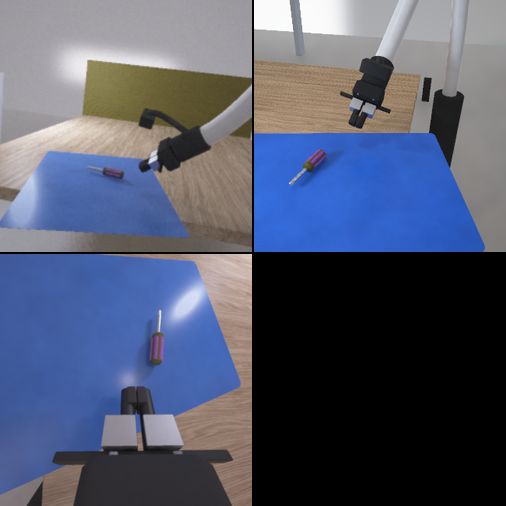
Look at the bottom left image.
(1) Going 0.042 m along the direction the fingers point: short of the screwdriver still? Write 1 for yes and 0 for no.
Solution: 1
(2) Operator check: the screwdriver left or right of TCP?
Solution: Right.
